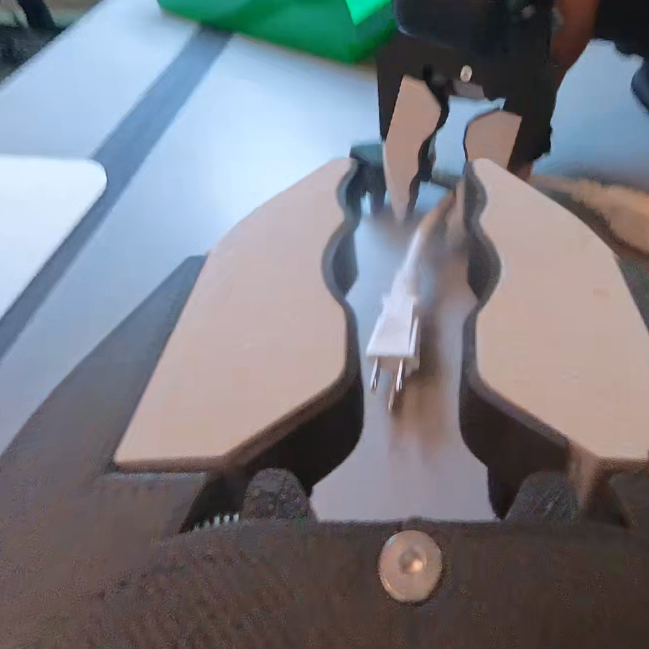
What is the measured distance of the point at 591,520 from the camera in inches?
2.69

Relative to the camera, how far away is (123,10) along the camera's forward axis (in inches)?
23.11

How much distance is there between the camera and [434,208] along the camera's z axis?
1.065 feet

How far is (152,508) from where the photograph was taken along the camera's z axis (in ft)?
0.222

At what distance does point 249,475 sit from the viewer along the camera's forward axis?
71 mm

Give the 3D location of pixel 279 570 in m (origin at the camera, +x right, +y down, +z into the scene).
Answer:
(-0.003, 0.022, 0.057)

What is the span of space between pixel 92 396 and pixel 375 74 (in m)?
0.438

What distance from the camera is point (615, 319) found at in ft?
0.254

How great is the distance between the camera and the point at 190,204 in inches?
15.15

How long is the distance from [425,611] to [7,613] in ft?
0.128

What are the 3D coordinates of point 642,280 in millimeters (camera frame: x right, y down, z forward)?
(53, -7, 82)

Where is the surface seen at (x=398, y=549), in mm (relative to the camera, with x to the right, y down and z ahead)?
(8, 21, 58)

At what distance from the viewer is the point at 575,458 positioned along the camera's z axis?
0.065 metres

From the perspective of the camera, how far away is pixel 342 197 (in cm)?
10.9
